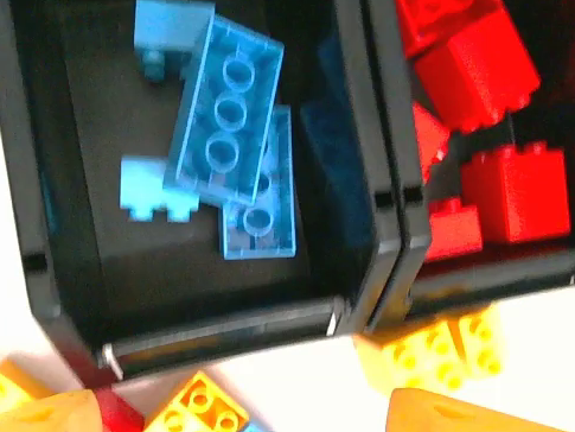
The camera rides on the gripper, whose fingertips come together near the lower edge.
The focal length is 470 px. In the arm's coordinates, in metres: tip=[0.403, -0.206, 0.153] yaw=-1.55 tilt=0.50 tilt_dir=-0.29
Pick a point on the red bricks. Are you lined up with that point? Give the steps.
Red bricks: at (472, 63)
Spot straight below the gripper: (204, 337)
Error right in the picture ≈ 0.121 m
Error up in the picture ≈ 0.116 m
Picture right, in the arm's axes = (cos(yaw), sin(yaw)) = (cos(-1.55), sin(-1.55)) = (0.021, -1.000)
Picture up, in the arm's axes = (-sin(yaw), cos(yaw)) = (1.000, 0.021)
Move = error right × picture right + error up × picture up = 0.121 × (0.021, -1.000) + 0.116 × (1.000, 0.021) = (0.119, -0.119) m
Goal = tip + move = (0.403, -0.206) + (0.119, -0.119) = (0.522, -0.325) m
Length of the move = √(0.119² + (-0.119)²) = 0.168 m
Lined up (within 0.02 m)? 0.168 ≥ 0.02, so no
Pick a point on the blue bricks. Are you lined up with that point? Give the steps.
Blue bricks: at (235, 112)
Spot straight below the gripper: (204, 337)
Error right in the picture ≈ 0.012 m
Error up in the picture ≈ 0.086 m
Picture right, in the arm's axes = (cos(yaw), sin(yaw)) = (cos(-1.55), sin(-1.55)) = (0.021, -1.000)
Picture up, in the arm's axes = (-sin(yaw), cos(yaw)) = (1.000, 0.021)
Move = error right × picture right + error up × picture up = 0.012 × (0.021, -1.000) + 0.086 × (1.000, 0.021) = (0.086, -0.010) m
Goal = tip + move = (0.403, -0.206) + (0.086, -0.010) = (0.489, -0.216) m
Length of the move = √(0.086² + (-0.010)²) = 0.087 m
Lined up (within 0.02 m)? 0.087 ≥ 0.02, so no
